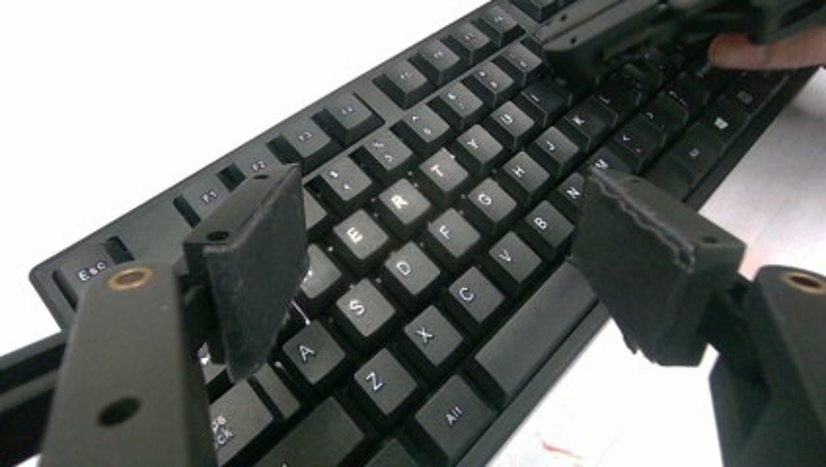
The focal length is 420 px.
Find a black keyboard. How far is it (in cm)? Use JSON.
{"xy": [449, 316], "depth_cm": 13.1}
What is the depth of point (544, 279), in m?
0.140
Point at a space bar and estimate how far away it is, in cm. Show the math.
Pixel: (528, 337)
Endpoints: (512, 315), (552, 352)
Apparent size = √((552 − 512)² + (352 − 315)²) = 54 px
True size ≈ 1.6 cm
Depth = focal length × true size / apparent size = 420 × 1.6 / 54 = 12.4 cm
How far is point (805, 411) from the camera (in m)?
0.050
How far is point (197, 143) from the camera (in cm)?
16.5
